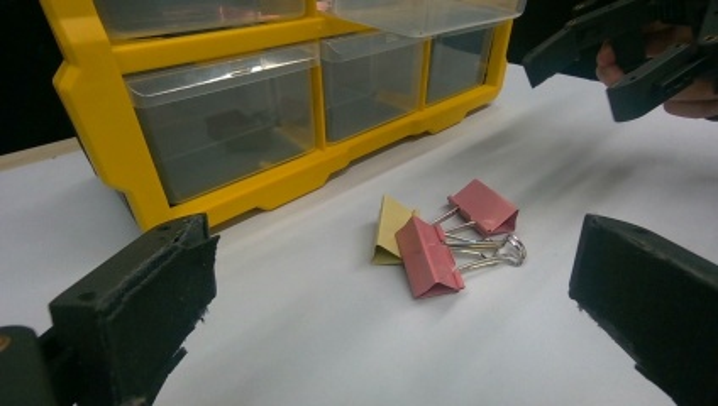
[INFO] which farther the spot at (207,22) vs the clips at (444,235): clips at (444,235)
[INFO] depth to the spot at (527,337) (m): 0.185
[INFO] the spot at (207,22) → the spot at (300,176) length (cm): 11.6
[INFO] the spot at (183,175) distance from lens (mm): 225
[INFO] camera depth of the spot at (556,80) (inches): 20.1
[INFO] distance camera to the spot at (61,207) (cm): 27.3
